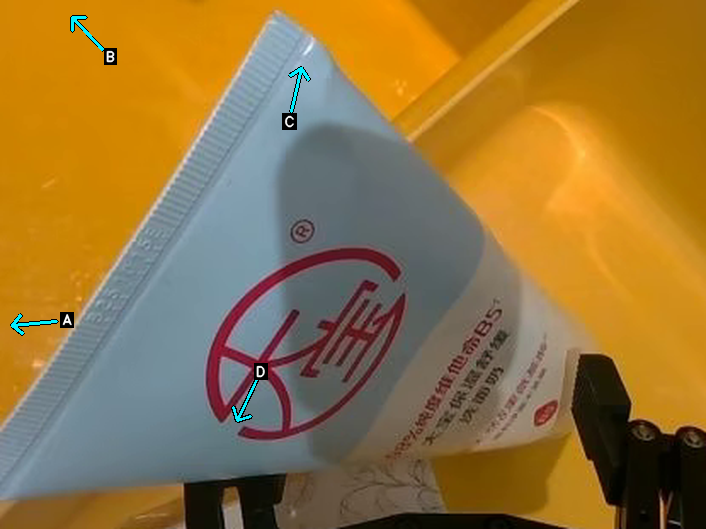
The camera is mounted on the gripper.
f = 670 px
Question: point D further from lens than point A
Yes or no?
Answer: No

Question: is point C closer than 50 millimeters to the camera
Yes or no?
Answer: No

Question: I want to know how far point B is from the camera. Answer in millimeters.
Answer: 236

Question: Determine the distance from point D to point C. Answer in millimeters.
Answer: 61

